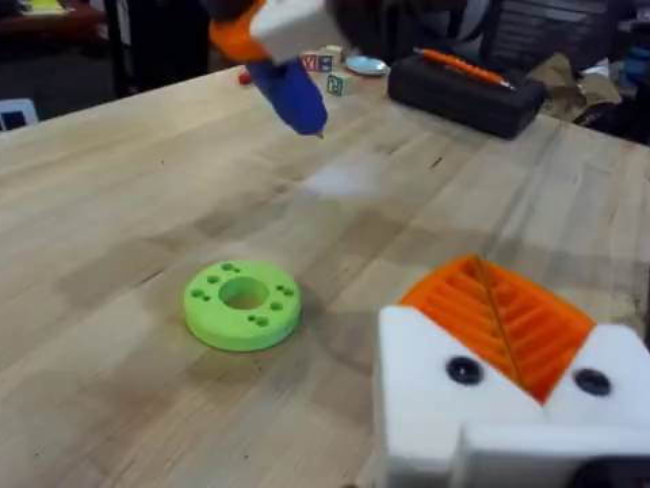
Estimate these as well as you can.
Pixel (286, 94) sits 37 cm from the camera.
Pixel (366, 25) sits 31 cm from the camera.
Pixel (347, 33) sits 32 cm from the camera.
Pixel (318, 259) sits 46 cm from the camera.
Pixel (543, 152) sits 73 cm from the camera.
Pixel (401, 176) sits 62 cm from the camera.
